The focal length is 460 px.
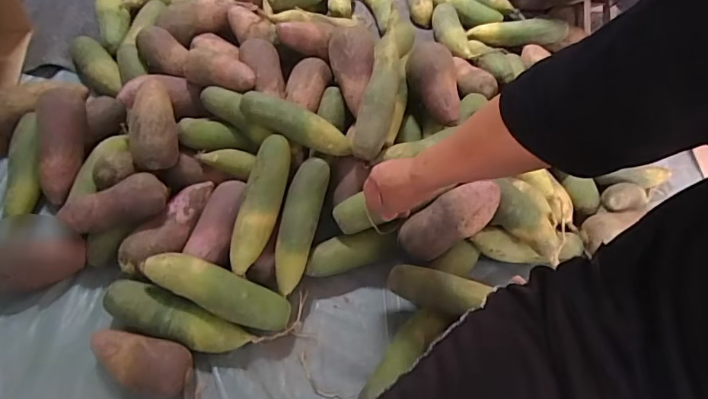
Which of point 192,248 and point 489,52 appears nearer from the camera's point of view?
point 192,248

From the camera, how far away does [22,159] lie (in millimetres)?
739

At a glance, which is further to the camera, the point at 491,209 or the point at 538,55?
the point at 538,55

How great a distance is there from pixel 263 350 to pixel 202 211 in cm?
23.6

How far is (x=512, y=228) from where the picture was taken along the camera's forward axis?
27.31 inches

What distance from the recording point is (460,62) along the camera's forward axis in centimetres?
103.3

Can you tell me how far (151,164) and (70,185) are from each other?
0.165 metres

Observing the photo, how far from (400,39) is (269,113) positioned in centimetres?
32.4

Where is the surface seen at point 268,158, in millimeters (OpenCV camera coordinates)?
(-127, -62, 689)

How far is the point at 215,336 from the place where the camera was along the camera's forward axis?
2.046 feet

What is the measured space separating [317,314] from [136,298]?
250 mm

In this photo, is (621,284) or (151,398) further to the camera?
(151,398)

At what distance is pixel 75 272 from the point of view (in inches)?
26.20

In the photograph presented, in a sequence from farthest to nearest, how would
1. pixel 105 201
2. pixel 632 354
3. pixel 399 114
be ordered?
1. pixel 399 114
2. pixel 105 201
3. pixel 632 354

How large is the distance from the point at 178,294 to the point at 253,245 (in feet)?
0.383

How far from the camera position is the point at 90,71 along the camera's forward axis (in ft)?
2.848

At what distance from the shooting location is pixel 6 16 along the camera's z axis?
3.048 ft

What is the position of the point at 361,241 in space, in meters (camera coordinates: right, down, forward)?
(0.012, 0.064, 0.700)

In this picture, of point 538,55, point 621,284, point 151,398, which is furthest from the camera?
point 538,55

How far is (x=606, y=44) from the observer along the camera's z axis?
0.269 m

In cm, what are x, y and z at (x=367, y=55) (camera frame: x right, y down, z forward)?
(2.2, -24.1, 77.5)

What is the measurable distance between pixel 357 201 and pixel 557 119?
406mm

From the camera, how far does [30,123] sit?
755 millimetres
